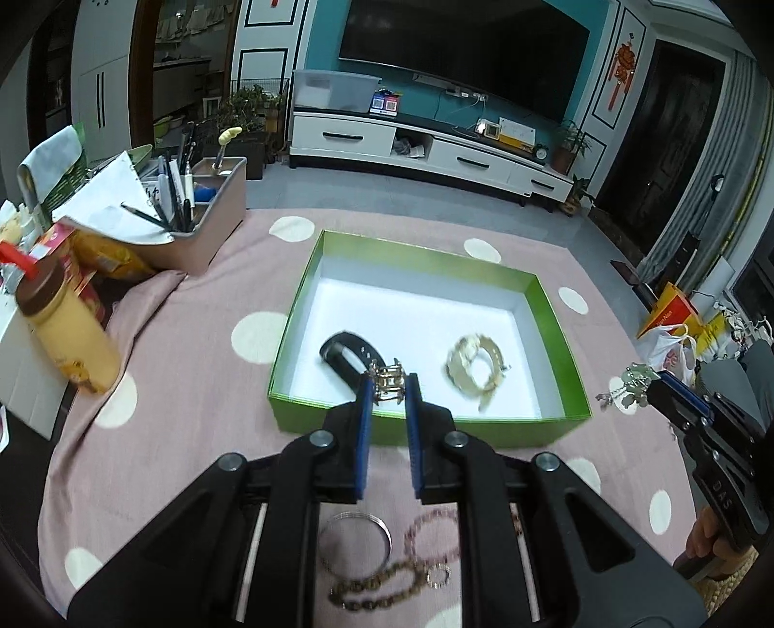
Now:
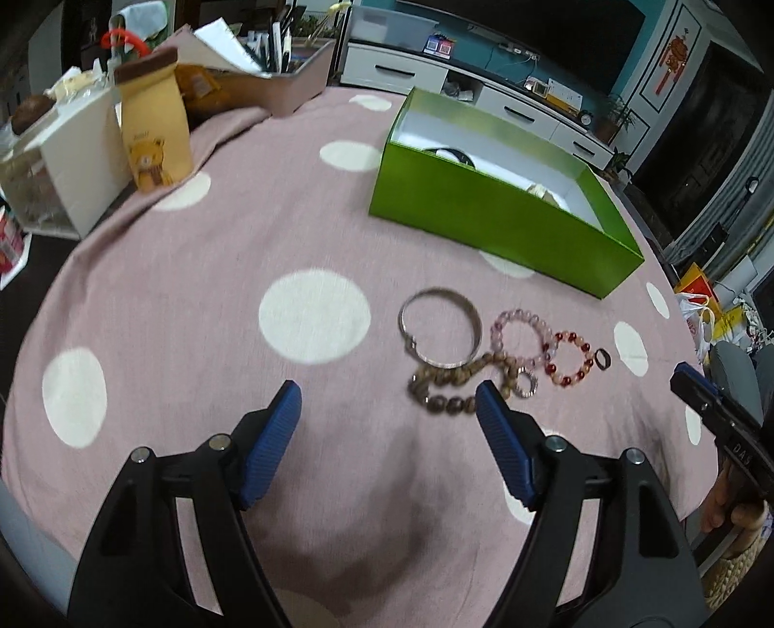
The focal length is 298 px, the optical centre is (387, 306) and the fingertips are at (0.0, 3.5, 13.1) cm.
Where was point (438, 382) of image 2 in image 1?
[354, 590]
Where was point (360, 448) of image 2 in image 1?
out of view
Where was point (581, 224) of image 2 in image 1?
[510, 424]
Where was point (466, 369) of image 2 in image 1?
[376, 579]
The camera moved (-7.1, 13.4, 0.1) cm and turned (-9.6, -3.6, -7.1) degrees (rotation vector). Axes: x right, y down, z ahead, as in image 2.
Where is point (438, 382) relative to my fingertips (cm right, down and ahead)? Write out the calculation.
In image 1: (354, 590)
Lens distortion: too large to triangulate
Estimated depth ≈ 17.7 cm
Right of the camera ≈ 3.2 cm
Down from the camera ≈ 4.7 cm
From the fingertips = (right, down, depth) - fingertips = (3.2, 4.7, 17.7) - (0.0, 3.5, 13.1) = (3.2, 1.2, 4.6) cm
Would closing now pinch that exact spot? no
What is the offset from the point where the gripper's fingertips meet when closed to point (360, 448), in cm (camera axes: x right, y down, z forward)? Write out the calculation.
In image 1: out of view, so can't triangulate
Estimated depth ≈ 14.7 cm
Right of the camera ≈ -1.5 cm
Down from the camera ≈ 7.7 cm
From the fingertips = (right, down, depth) - fingertips = (-1.5, 7.7, 14.7) - (0.0, 3.5, 13.1) = (-1.5, 4.2, 1.6) cm
Would closing now pinch that exact spot? no
